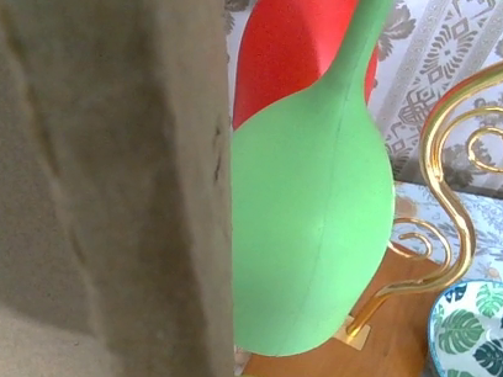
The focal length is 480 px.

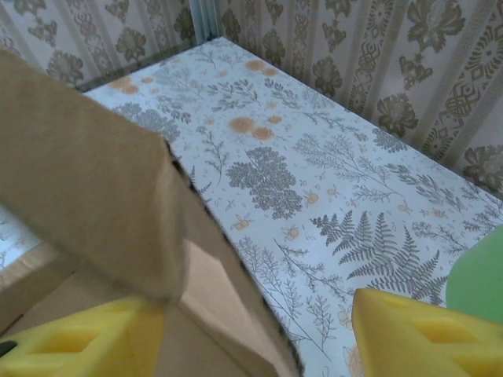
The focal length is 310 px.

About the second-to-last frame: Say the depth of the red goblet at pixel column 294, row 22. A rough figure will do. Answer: 24 cm
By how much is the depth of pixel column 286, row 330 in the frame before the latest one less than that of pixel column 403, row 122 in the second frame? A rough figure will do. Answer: 27 cm
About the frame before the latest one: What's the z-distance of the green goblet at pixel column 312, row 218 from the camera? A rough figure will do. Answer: 16 cm
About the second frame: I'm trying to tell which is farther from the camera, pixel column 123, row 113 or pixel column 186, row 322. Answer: pixel column 123, row 113
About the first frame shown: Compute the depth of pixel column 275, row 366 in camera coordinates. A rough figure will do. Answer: 36 cm
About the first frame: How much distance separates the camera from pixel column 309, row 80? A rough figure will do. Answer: 25 cm
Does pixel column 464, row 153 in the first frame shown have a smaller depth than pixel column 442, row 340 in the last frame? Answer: no
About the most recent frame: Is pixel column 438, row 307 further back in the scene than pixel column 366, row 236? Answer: no
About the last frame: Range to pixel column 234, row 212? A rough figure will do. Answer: 39 cm
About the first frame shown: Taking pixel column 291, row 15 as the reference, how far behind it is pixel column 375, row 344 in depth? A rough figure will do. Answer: 14 cm
